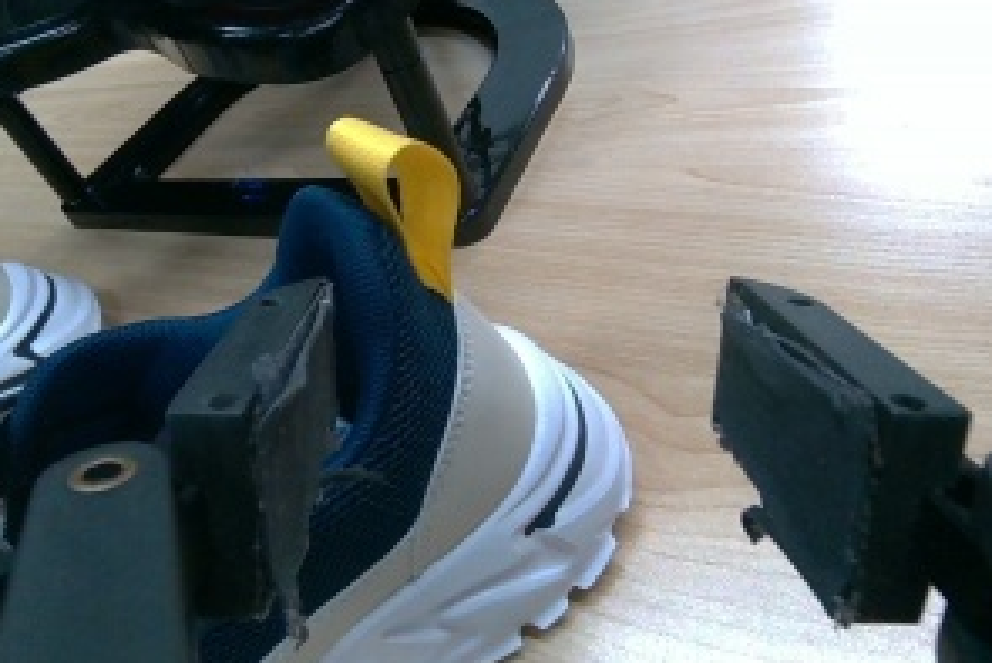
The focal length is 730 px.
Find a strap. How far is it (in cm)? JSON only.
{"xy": [378, 156], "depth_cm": 13.2}
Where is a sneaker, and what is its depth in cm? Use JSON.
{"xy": [462, 523], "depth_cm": 15.4}
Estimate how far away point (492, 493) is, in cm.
15.8
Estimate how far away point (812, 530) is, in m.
0.081
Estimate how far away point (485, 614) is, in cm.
16.5
